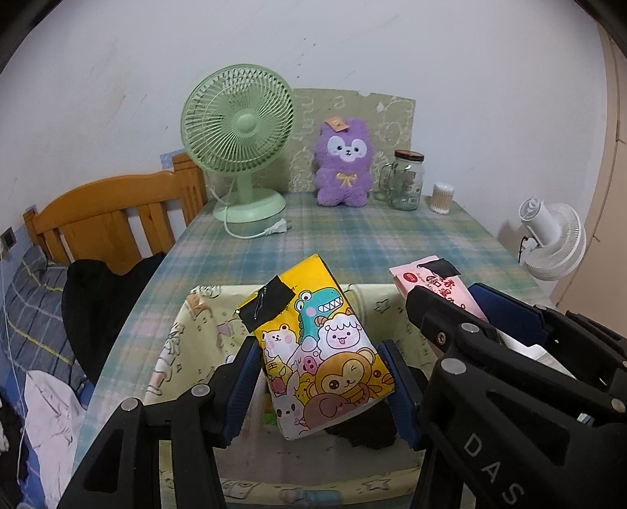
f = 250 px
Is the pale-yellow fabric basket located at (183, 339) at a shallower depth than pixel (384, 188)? Yes
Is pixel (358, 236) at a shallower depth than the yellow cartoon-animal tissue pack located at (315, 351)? No
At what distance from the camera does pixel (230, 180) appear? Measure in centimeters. 63.1 cm, roughly.
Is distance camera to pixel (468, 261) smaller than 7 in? No
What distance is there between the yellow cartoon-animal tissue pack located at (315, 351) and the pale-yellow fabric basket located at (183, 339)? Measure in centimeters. Roughly 11.9 cm.
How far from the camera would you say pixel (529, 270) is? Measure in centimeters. It's about 62.2 cm away.
